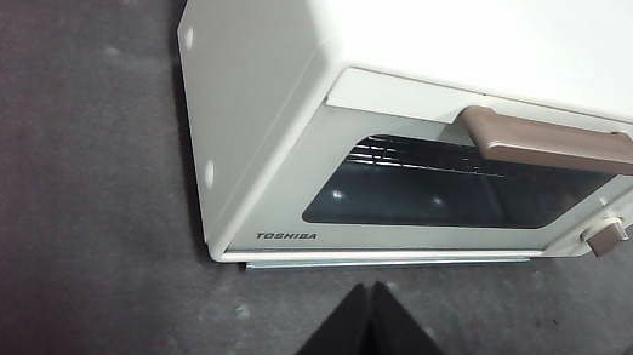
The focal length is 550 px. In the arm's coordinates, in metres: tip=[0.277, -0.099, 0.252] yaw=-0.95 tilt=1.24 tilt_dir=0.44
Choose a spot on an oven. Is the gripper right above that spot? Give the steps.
Oven: at (374, 33)
Spot straight below the gripper: below the image
Error right in the image: about 0.008 m
Error up in the image: about 0.148 m
Image right, in the arm's axes = (cos(yaw), sin(yaw)) = (cos(-0.95), sin(-0.95)) = (0.582, -0.813)
Image up, in the arm's axes = (-sin(yaw), cos(yaw)) = (0.813, 0.582)
Move = error right * image right + error up * image up = 0.008 * (0.582, -0.813) + 0.148 * (0.813, 0.582) = (0.125, 0.080) m
Goal = tip + move = (0.277, -0.099) + (0.125, 0.080) = (0.402, -0.019) m
Distance to move = sqrt(0.125^2 + 0.080^2) = 0.148 m
Lined up (within 0.02 m)? 0.148 >= 0.02, so no
